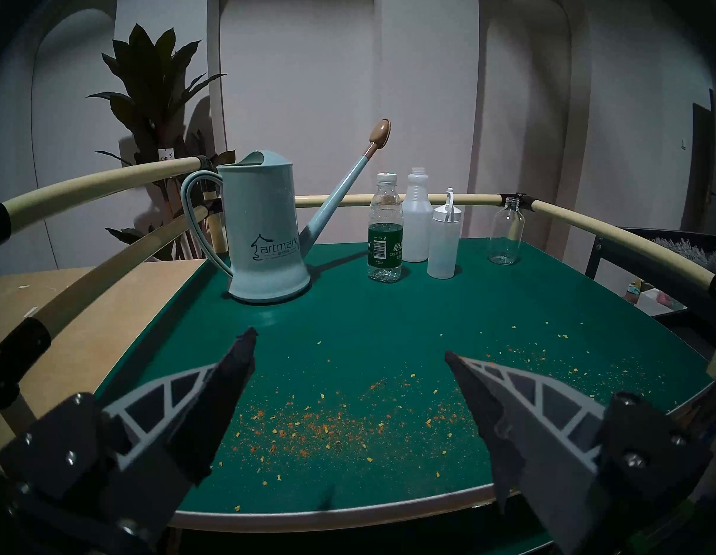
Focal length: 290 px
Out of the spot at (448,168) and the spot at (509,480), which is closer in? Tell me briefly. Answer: Going with the spot at (509,480).
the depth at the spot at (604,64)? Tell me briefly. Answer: About 1.36 m.
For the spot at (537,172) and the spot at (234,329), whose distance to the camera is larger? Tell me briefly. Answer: The spot at (537,172) lies farther out.
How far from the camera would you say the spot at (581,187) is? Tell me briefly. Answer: Roughly 1.67 m.
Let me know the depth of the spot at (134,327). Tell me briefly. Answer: Roughly 0.42 m from the viewpoint.
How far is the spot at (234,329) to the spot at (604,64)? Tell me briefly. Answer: Straight line: 2.43 m.
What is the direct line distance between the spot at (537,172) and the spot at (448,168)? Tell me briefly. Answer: Straight line: 0.78 m.
